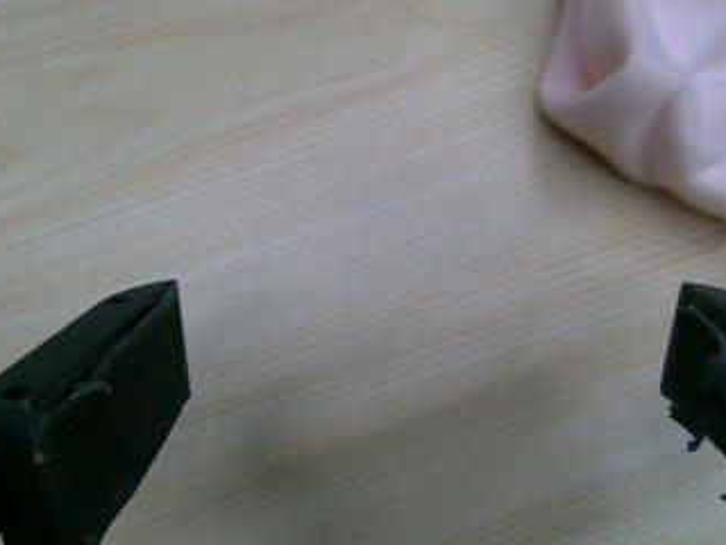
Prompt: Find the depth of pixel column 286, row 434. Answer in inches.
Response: It's roughly 4.6 in from the lens.

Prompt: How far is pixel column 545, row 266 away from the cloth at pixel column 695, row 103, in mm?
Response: 49 mm or so.

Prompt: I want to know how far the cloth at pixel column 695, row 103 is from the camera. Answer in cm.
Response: About 10.7 cm.

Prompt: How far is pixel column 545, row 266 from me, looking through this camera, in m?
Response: Looks like 0.126 m.

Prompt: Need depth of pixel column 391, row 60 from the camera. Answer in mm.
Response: Close to 148 mm.

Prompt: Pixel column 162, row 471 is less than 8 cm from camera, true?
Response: no

